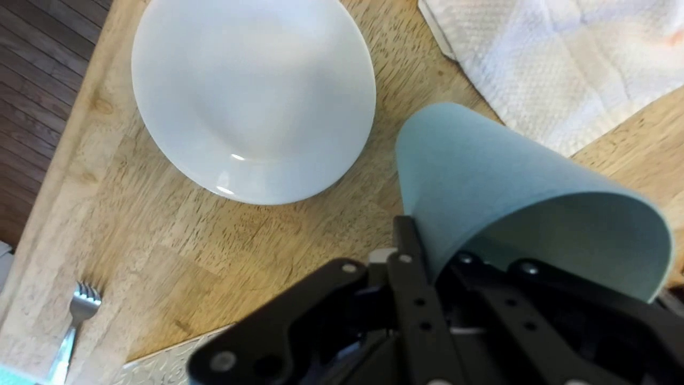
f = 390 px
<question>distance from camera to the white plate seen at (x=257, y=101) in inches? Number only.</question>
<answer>11.7</answer>
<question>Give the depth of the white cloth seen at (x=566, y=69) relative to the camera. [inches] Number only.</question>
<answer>10.8</answer>
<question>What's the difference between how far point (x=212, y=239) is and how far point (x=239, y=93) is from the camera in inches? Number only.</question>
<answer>2.5</answer>
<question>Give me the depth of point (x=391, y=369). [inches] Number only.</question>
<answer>3.3</answer>
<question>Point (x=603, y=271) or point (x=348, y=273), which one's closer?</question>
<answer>point (x=348, y=273)</answer>
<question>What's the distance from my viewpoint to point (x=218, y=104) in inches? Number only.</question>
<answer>11.8</answer>
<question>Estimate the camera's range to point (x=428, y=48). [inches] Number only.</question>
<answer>10.8</answer>
